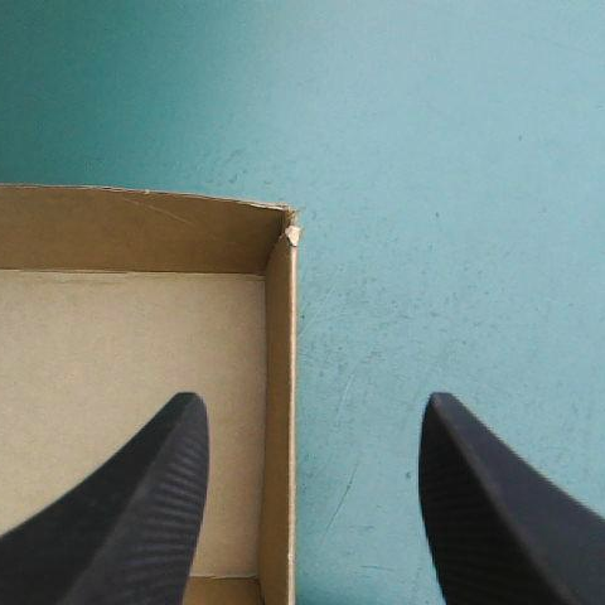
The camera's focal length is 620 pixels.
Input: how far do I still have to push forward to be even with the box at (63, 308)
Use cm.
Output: 22.5 cm
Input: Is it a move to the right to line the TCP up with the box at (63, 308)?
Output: No
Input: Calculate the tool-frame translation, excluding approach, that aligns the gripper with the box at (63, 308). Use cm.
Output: Left by 14.0 cm, down by 7.2 cm
